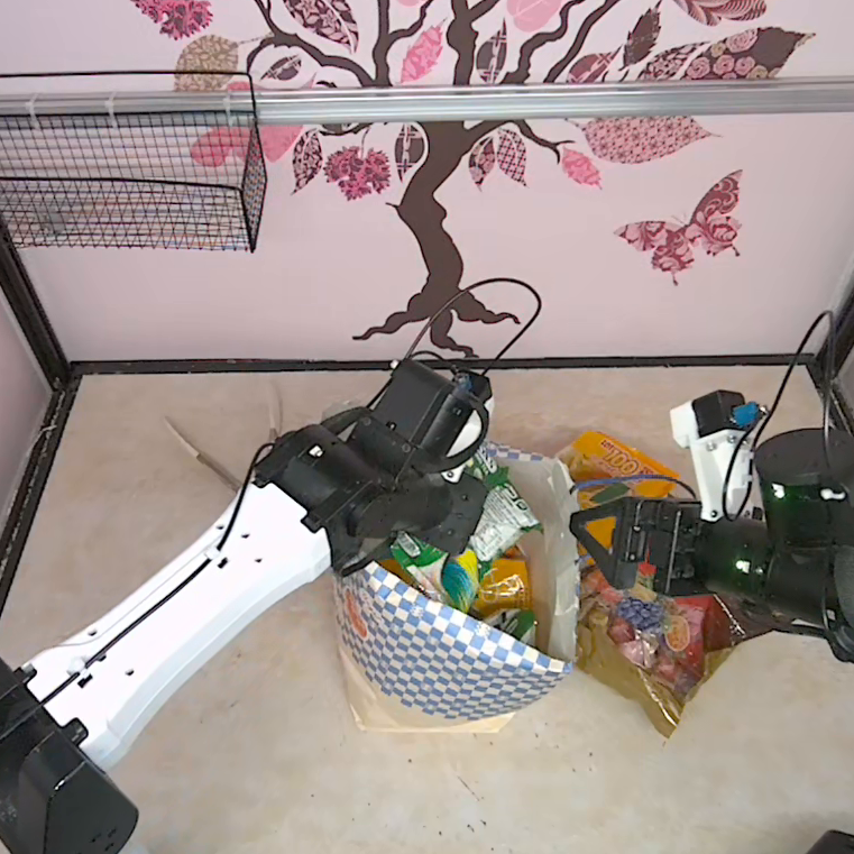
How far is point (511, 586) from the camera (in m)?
0.93
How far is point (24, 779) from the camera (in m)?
0.41
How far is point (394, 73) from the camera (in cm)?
93.8
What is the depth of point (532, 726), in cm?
89.2
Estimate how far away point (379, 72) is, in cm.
93.9
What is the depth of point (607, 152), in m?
1.03
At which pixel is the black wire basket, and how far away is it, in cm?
(61, 184), 124.1 cm
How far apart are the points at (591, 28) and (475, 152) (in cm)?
19.6
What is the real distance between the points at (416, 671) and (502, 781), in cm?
18.3
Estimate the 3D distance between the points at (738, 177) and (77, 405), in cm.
97.7
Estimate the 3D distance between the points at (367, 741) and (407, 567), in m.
0.26
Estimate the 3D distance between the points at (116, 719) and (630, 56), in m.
0.87
